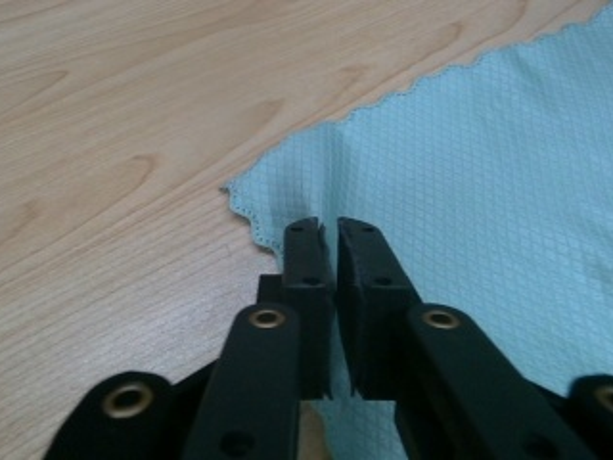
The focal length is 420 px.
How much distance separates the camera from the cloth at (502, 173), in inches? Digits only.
5.4
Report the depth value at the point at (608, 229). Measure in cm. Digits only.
12.6
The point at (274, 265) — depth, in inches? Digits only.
4.7
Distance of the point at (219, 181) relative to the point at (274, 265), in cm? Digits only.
3.9
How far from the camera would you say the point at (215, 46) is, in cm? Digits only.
17.2
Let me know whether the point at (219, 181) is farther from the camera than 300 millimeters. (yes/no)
no
